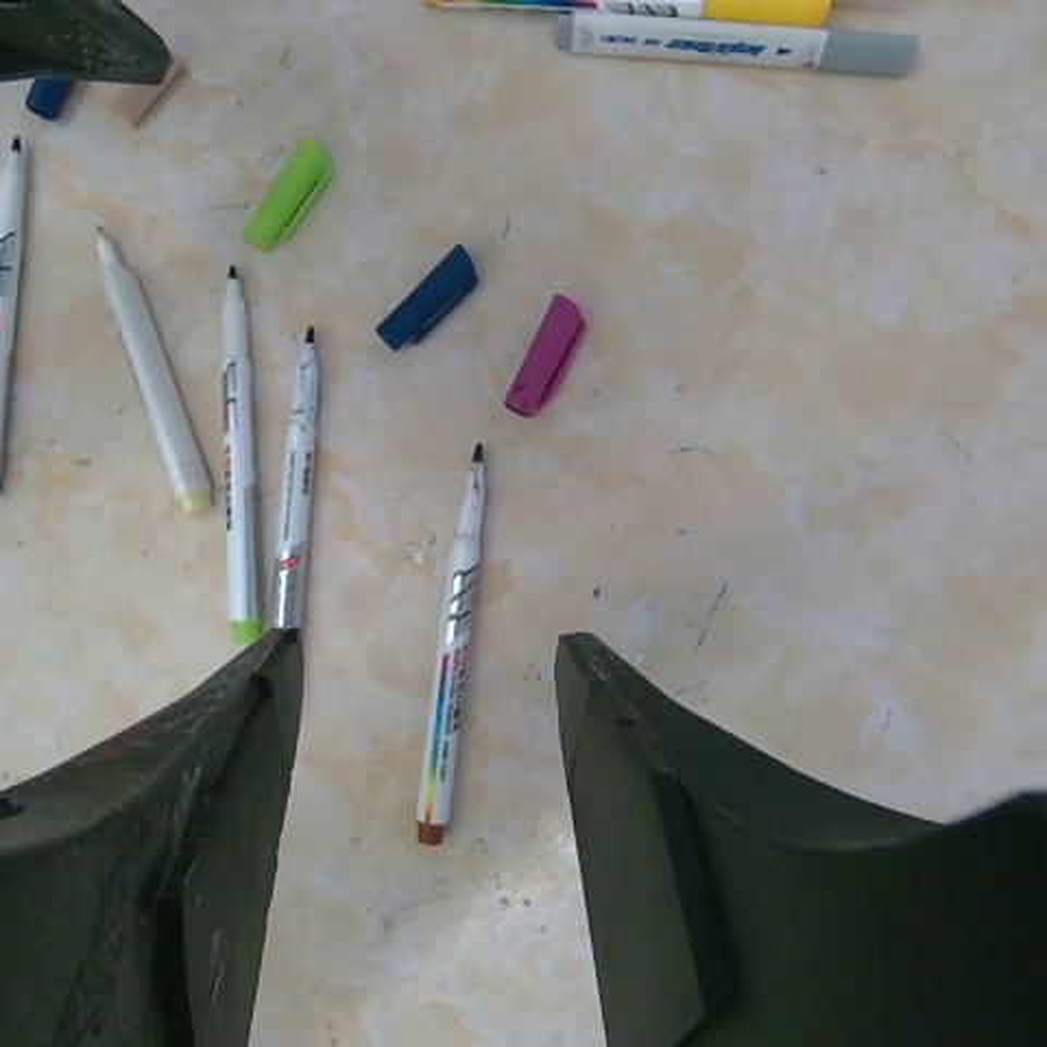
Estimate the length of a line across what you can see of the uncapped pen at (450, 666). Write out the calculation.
Physical size ≈ 13.6 cm
Endpoints: (430, 845), (476, 442)
Apparent size = √((476 - 430)² + (845 - 442)²) = 406 px
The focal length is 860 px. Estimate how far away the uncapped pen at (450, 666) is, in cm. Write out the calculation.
Distance = focal length × physical size / apparent size = 860 × 13.6 / 406 = 28.8 cm
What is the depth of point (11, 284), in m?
0.31
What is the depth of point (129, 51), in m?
0.19
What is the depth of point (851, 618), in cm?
28.4
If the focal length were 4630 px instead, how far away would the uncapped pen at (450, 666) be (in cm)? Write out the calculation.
Distance = focal length × physical size / apparent size = 4630 × 13.6 / 406 = 155.1 cm
